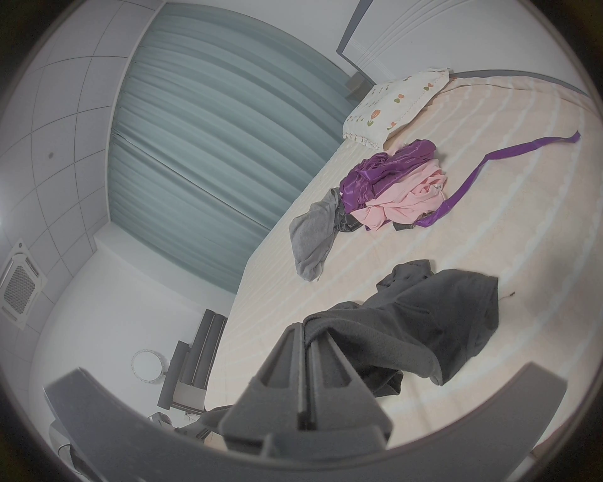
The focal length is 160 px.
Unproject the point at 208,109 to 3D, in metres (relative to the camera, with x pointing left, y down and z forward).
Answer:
(0.839, -1.189, 1.093)

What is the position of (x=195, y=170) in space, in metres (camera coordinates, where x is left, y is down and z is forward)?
(1.107, -0.745, 1.444)

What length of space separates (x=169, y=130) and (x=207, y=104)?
50.9cm

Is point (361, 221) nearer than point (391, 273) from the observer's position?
No

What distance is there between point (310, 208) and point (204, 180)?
60.82 inches

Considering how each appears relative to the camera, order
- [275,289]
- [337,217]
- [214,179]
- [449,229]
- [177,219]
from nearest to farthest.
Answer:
[449,229] < [337,217] < [275,289] < [214,179] < [177,219]

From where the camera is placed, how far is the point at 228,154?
136.4 cm

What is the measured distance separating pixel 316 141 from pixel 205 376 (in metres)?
3.139

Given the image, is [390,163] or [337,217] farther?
[337,217]

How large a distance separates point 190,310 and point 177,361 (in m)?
0.946

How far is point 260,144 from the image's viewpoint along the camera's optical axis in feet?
4.340

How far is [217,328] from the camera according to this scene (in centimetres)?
224.0

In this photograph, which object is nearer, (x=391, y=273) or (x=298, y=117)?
(x=391, y=273)

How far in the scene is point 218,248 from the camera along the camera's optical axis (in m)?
2.103

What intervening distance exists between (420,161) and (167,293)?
3242 millimetres

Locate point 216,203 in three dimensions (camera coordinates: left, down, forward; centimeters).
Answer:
(95.1, -42.4, 168.7)

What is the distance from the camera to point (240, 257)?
220.2 centimetres

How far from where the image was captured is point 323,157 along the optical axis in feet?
4.558

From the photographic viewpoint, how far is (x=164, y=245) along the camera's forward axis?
6.909ft

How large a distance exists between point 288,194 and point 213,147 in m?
0.885

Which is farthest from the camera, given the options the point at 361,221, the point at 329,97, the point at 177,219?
the point at 177,219

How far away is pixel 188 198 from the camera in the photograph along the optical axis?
1637 millimetres

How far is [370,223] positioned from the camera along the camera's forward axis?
0.376 meters
